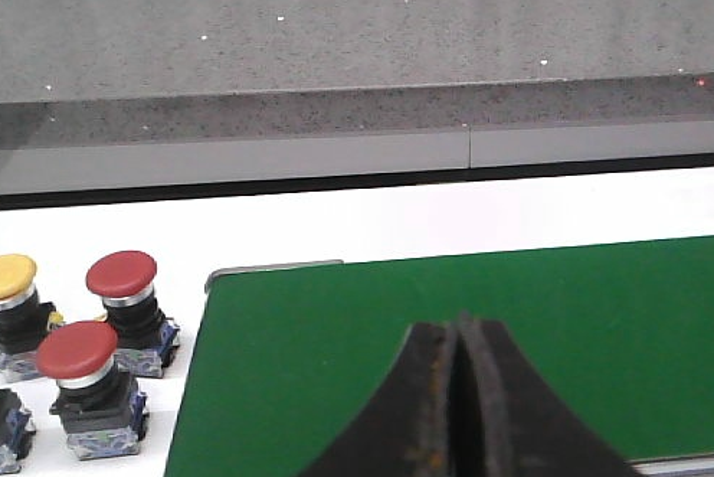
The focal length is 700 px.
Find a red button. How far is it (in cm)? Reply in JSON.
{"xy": [120, 274], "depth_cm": 40.7}
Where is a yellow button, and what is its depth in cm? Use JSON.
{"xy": [10, 270], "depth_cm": 41.0}
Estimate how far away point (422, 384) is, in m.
0.095
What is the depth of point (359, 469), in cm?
7.2
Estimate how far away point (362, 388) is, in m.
0.347
